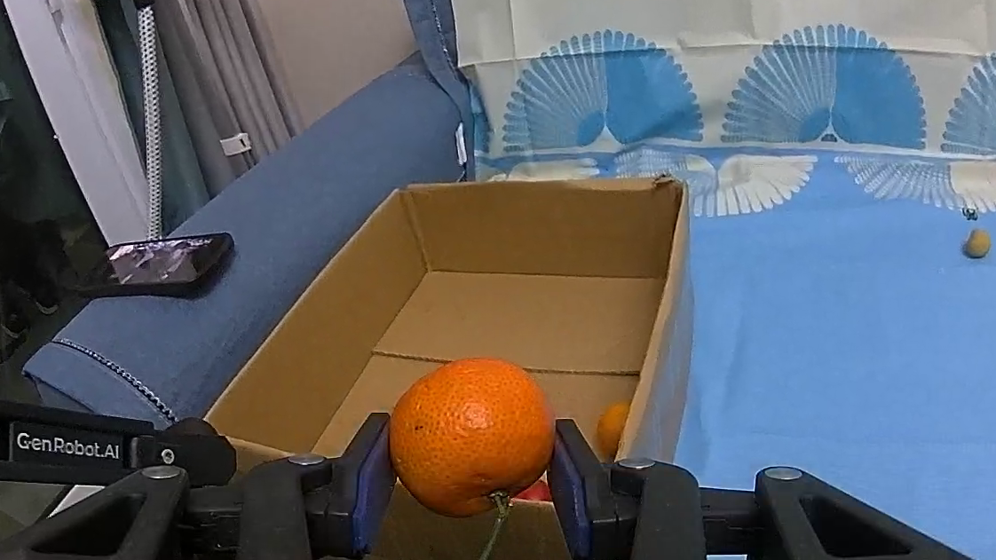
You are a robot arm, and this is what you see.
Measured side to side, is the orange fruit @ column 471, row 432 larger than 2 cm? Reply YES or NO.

YES

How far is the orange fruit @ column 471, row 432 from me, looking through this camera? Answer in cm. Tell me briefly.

The range from the camera to the orange fruit @ column 471, row 432 is 12.1 cm.

